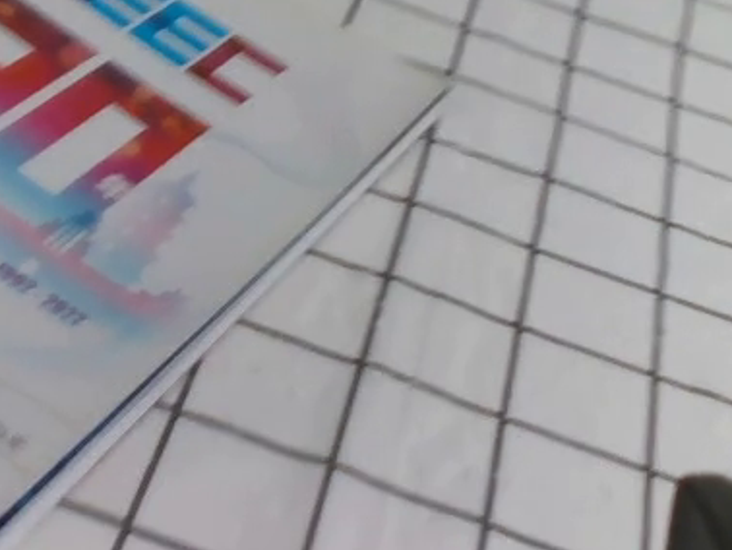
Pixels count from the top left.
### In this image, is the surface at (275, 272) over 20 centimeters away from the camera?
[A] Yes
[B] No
A

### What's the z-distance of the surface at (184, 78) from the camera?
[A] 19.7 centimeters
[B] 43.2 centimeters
B

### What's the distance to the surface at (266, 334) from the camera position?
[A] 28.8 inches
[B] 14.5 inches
B

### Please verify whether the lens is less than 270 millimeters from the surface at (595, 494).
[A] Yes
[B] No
B

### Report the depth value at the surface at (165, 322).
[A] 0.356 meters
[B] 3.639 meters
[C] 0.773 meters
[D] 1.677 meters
A

